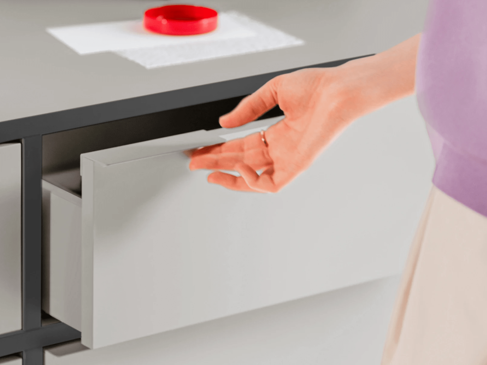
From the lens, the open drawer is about 4.7 ft away.
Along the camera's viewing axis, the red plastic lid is 5.6 ft out.
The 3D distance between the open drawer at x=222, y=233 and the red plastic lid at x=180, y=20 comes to 1.2 ft.
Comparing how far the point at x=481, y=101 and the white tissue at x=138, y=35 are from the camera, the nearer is the point at x=481, y=101.
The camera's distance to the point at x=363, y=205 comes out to 5.1 ft.
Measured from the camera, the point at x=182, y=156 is 4.5 ft away.
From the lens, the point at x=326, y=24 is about 5.6 ft away.
